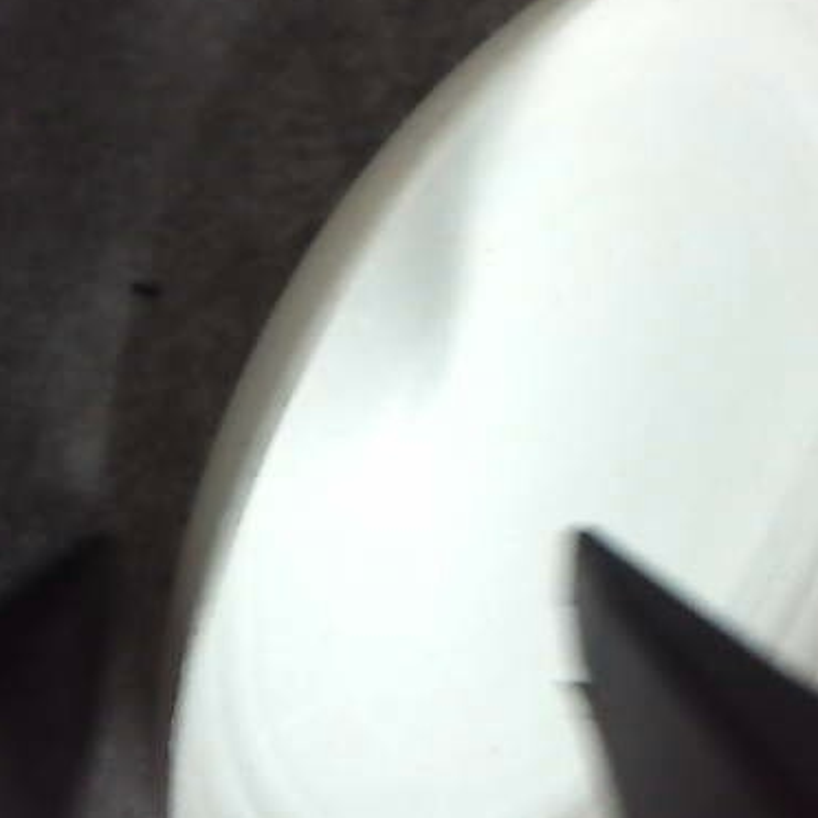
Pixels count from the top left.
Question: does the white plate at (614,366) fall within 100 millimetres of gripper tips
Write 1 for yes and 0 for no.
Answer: 1

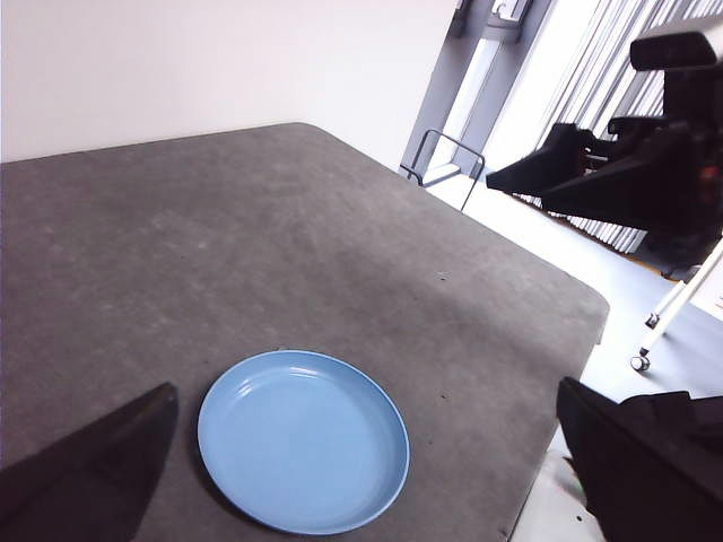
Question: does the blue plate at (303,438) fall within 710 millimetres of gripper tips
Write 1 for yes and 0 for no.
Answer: 1

